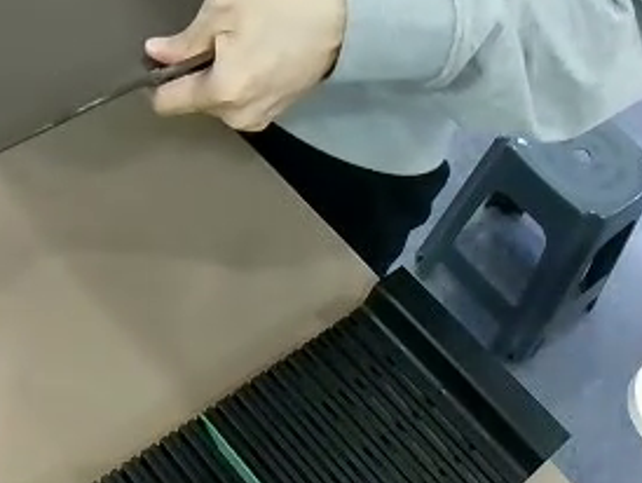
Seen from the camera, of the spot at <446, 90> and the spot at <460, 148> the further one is the spot at <460, 148>.
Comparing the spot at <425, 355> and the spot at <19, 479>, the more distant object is the spot at <425, 355>.
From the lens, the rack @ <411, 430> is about 22.5 inches away.
